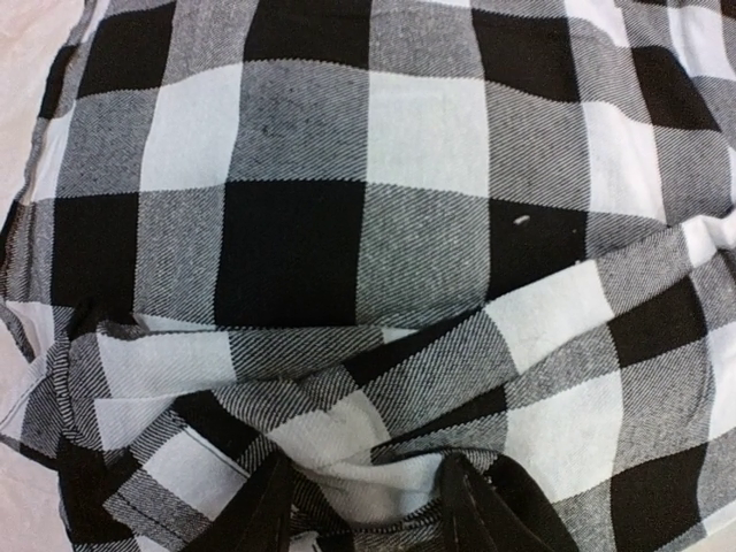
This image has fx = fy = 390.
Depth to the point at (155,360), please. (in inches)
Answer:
3.5 inches.
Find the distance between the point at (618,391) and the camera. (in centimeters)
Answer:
9.6 centimeters.
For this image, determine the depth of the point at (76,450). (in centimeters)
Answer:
8.5 centimeters.
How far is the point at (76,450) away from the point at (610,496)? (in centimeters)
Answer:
16.7 centimeters.
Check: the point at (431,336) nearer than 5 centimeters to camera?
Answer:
No.
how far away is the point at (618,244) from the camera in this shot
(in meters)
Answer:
0.113 meters.
